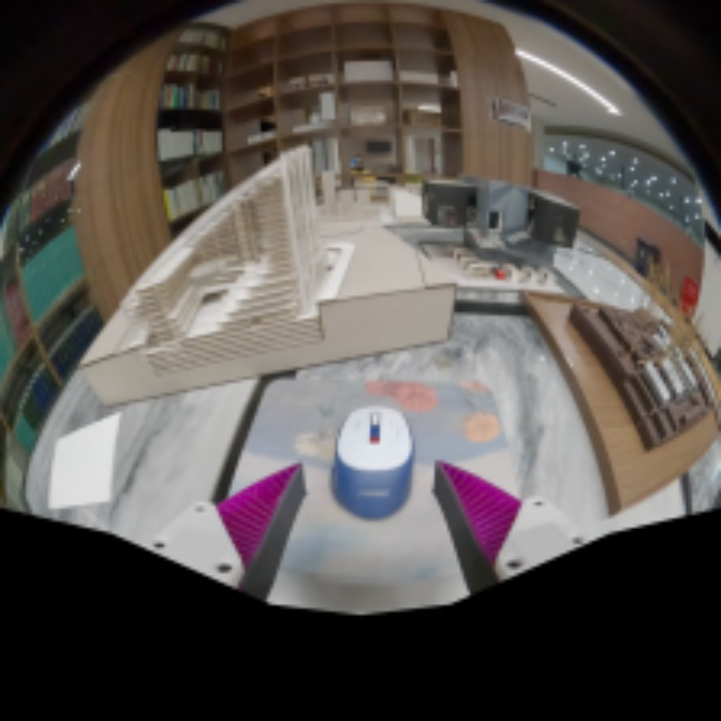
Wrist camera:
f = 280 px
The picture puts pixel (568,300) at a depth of 446 mm.
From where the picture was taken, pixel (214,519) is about 85 mm away.
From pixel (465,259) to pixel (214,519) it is 593 mm.
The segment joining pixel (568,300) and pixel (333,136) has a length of 2649 mm.
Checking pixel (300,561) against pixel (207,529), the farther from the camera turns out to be pixel (300,561).
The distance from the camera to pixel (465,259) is 535 mm.
